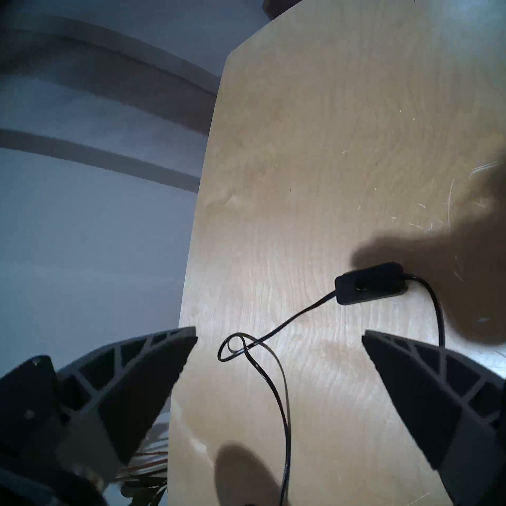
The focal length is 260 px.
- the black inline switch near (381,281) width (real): 26 millimeters
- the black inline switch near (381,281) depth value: 197 millimeters
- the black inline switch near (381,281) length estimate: 59 millimeters
